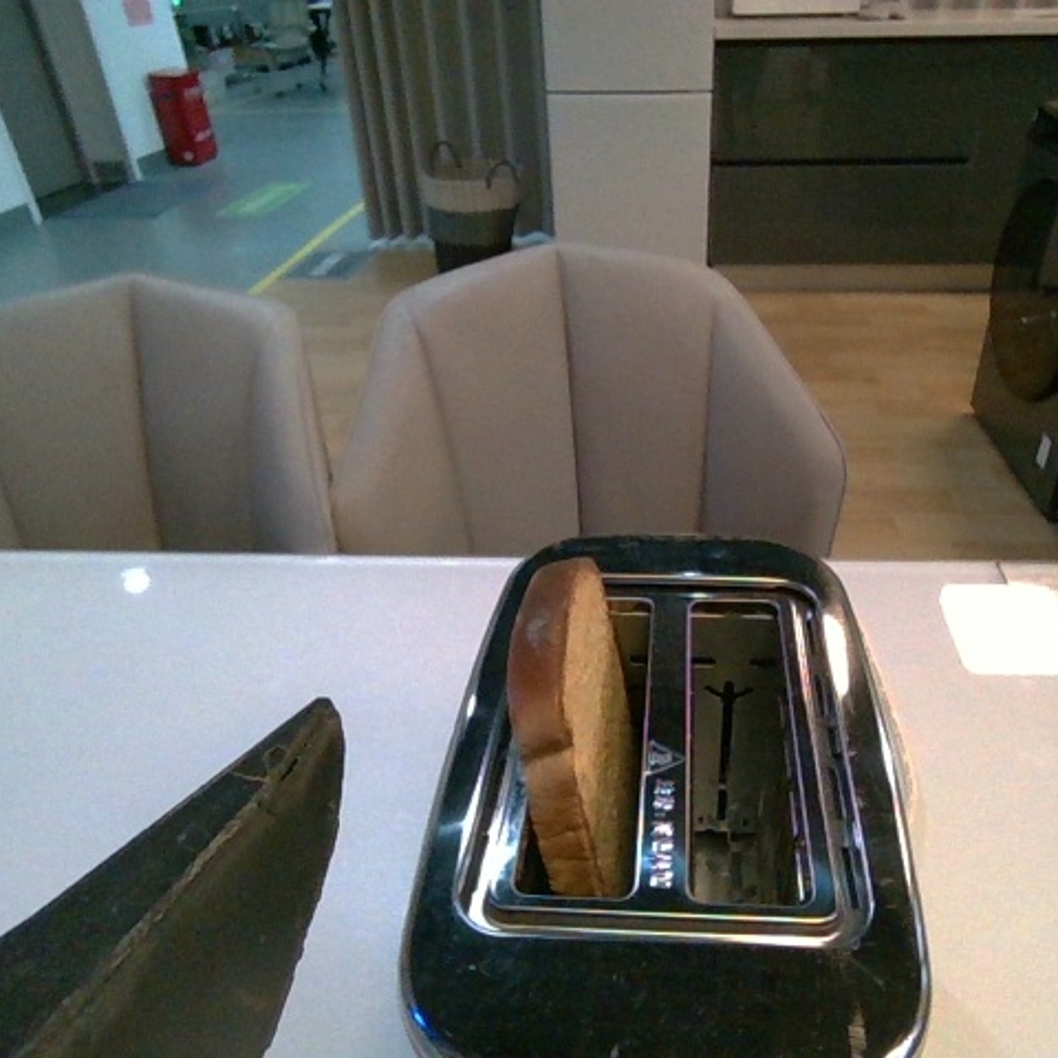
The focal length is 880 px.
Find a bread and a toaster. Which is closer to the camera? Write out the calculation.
Bread: pixel (569, 710), depth ≈ 28.0 cm
Toaster: pixel (765, 935), depth ≈ 24.0 cm
Comparison: 24.0 < 28.0
Answer: toaster
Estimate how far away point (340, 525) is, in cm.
78.5
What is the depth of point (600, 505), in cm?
94.8
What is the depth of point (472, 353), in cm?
85.9
